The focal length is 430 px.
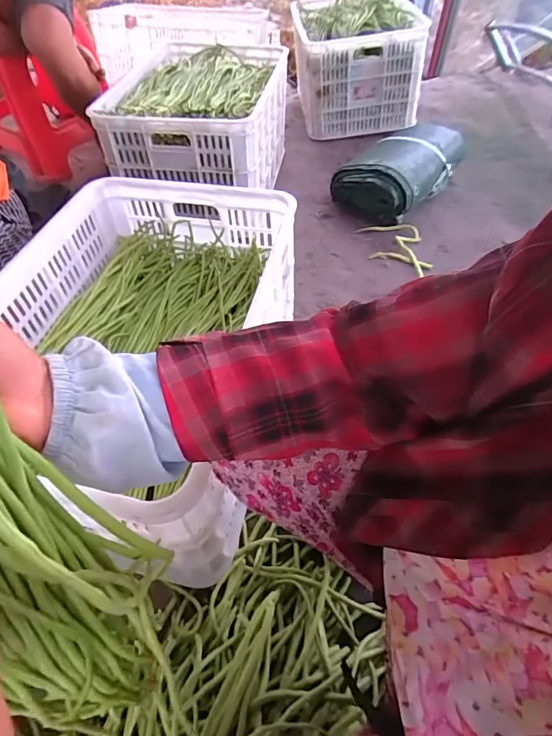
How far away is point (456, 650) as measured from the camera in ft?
0.909

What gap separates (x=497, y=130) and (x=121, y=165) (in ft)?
4.406

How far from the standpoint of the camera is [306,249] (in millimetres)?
1190

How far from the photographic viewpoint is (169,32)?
1422 mm

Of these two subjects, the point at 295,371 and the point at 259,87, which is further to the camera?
the point at 259,87

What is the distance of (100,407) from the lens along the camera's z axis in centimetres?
25.9

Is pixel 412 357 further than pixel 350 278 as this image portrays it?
No

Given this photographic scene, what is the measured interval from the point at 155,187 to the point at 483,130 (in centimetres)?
134.9

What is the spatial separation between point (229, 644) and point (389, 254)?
948 mm

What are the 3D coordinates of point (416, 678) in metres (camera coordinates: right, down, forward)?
(0.093, 0.206, 0.295)

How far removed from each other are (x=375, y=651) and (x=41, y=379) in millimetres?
569

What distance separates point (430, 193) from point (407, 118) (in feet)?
1.616

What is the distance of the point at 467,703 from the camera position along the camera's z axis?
9.25 inches

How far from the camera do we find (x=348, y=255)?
3.839ft

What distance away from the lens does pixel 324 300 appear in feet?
3.658

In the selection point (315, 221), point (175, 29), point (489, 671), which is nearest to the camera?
point (489, 671)

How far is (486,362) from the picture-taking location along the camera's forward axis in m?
0.237

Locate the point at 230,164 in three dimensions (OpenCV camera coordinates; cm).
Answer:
(-11.2, -50.7, 104.1)

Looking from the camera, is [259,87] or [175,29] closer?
[259,87]

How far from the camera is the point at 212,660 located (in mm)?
568

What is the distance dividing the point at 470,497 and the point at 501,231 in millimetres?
1244

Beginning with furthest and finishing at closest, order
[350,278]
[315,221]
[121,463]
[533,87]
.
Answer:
[533,87] → [315,221] → [350,278] → [121,463]

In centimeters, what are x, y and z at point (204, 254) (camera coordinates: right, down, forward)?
(-14.9, -23.8, 87.9)
